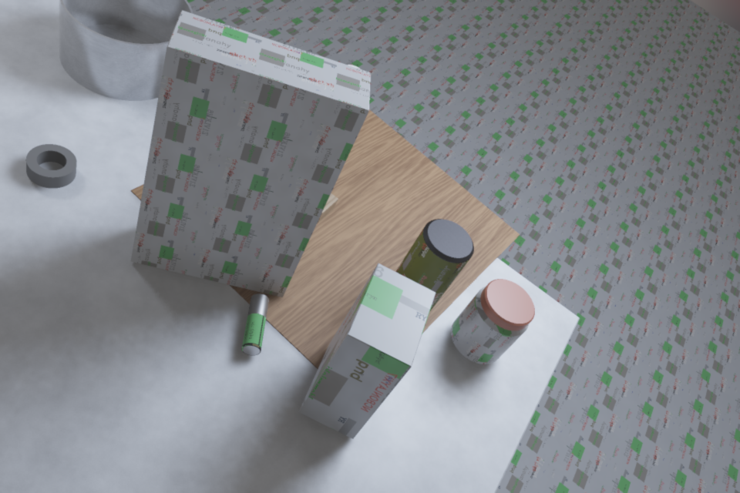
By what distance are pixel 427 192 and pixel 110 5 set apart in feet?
1.756

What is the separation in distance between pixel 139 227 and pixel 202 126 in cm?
16.6

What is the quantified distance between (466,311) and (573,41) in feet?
10.109

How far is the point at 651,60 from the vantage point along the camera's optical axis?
12.322 ft

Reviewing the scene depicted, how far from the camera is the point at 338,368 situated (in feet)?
2.152

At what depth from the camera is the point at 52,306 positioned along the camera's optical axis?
2.327 ft

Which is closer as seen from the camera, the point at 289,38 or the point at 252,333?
the point at 252,333

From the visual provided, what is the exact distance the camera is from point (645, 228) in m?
2.719

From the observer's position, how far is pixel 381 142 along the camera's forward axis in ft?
3.510

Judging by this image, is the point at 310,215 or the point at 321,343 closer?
the point at 310,215

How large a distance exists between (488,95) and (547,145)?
33.4cm

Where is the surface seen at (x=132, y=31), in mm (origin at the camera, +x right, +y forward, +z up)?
(-354, 1019, 320)

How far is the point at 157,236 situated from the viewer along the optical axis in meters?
0.739

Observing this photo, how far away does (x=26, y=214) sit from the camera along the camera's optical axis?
766 millimetres

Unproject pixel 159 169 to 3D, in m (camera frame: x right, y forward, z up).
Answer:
(-0.205, 0.665, 0.075)

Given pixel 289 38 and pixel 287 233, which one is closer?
pixel 287 233

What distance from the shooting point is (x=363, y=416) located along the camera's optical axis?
2.291 ft
